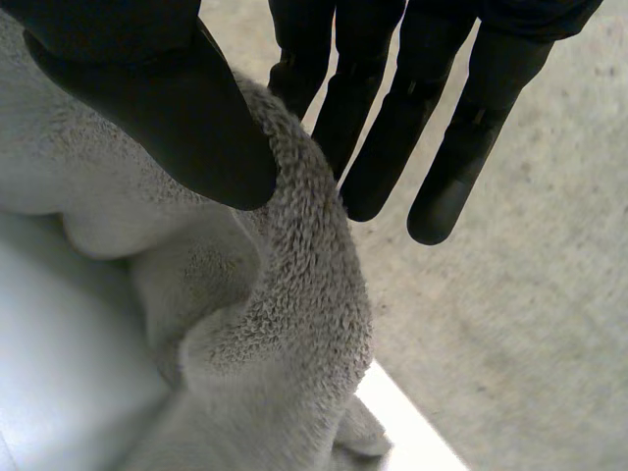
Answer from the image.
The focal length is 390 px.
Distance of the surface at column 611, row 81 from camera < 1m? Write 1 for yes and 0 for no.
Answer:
1
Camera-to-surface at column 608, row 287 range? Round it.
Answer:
Approximately 0.56m
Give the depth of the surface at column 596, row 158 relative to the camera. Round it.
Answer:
Approximately 0.57m
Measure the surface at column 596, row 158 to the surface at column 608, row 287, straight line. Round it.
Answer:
Approximately 0.19m
